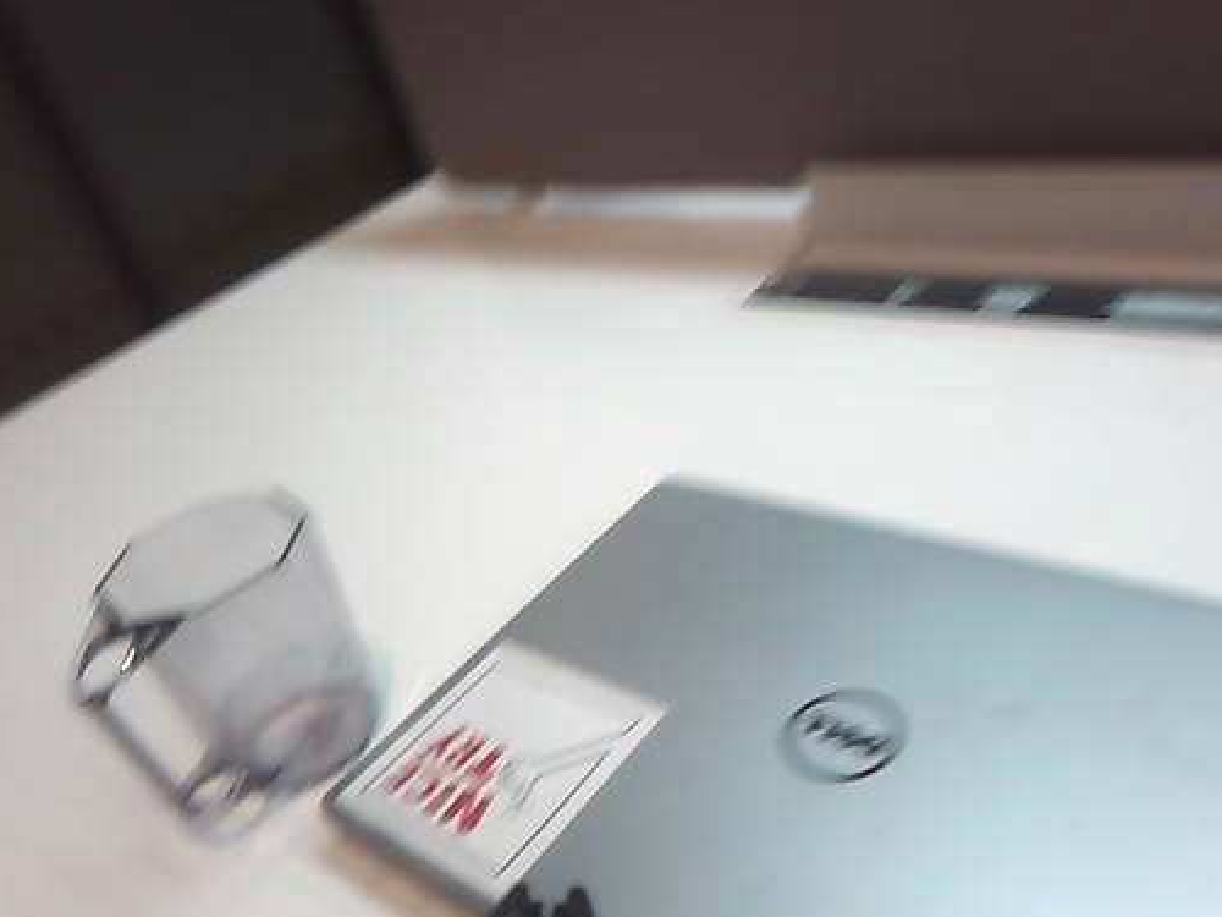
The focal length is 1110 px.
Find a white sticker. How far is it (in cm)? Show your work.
Position in the image: (519, 747)
Edges: (415, 853), (578, 670)
Apparent size = √((578 - 415)² + (853 - 670)²) = 245 px
True size ≈ 9.4 cm
Depth = focal length · true size / apparent size = 1110 · 9.4 / 245 = 42.6 cm
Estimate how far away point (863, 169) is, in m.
0.746
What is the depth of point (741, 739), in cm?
39.7
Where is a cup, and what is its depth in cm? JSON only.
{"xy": [218, 602], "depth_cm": 39.3}
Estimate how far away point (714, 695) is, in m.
0.417
